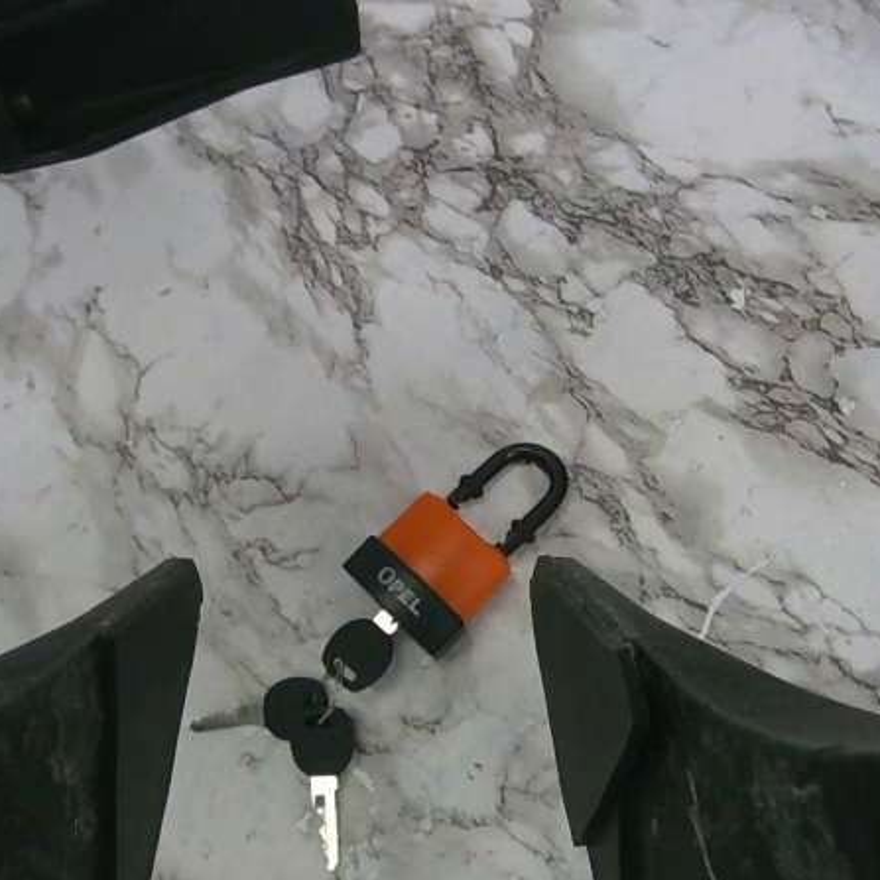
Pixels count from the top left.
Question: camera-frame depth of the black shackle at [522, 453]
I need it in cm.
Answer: Looks like 28.8 centimetres.

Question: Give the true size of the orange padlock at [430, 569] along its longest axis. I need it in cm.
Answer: Estimated 8.5 centimetres.

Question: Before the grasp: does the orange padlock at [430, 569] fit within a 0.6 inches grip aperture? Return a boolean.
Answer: false

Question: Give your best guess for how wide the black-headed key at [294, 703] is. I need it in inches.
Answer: Close to 1.0 inches.

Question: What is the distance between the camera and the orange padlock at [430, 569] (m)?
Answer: I'd estimate 0.264 metres.

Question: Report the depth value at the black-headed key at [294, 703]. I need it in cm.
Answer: It's roughly 27.6 centimetres from the lens.

